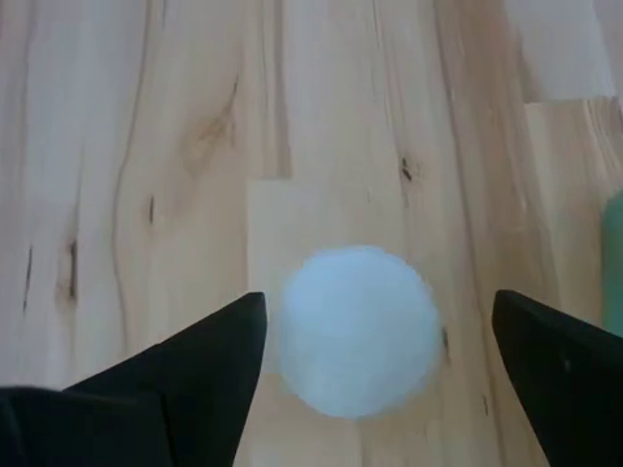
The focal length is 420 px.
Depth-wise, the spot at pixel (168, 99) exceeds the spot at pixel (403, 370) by 10.9cm.
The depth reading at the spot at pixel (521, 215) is 17.3cm.
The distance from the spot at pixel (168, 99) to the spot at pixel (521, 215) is 17.4cm.
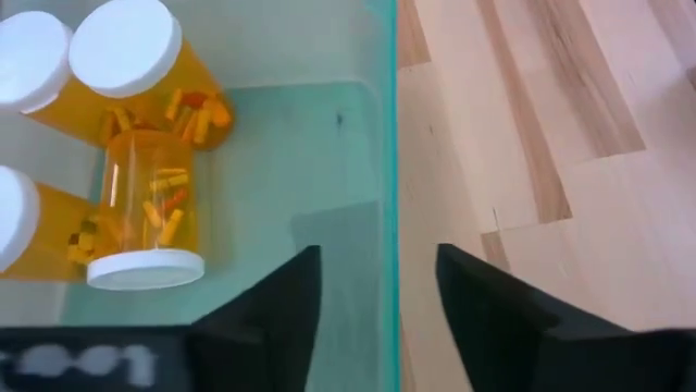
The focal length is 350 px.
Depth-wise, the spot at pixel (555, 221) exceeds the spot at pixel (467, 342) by 8.2cm.
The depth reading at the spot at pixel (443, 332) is 15.9cm.
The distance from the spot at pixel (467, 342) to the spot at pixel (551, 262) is 10.1cm.
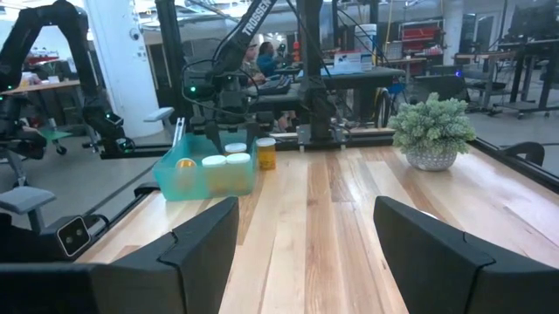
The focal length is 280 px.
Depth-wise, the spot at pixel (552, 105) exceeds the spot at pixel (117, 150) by 272.8cm.
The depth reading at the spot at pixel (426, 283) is 7.3cm.
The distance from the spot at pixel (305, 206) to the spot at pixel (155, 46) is 362.5cm.
